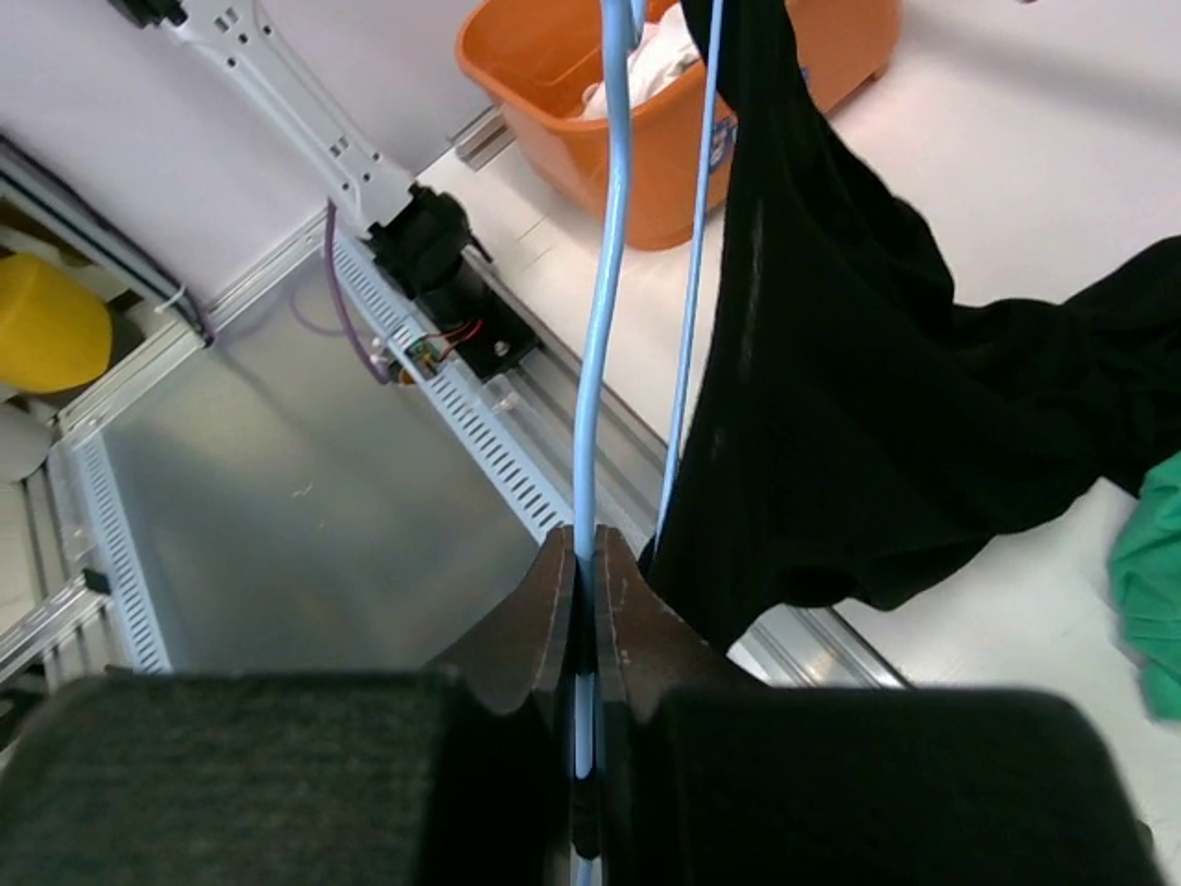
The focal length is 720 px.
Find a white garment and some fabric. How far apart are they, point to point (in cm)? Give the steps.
White garment: pixel (667, 50), depth ≈ 63.6 cm
Fabric: pixel (1146, 558), depth ≈ 40.2 cm
Gap in the image plane ≈ 48.5 cm
Depth gap = 63.6 - 40.2 = 23.4 cm
Straight-line distance = √(gap in the image plane² + depth gap²) = √(48.5² + 23.4²) = 53.8 cm
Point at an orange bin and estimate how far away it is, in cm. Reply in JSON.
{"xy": [530, 50], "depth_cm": 72.3}
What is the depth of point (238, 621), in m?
0.653
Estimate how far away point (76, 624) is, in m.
0.714
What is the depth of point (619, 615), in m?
0.094
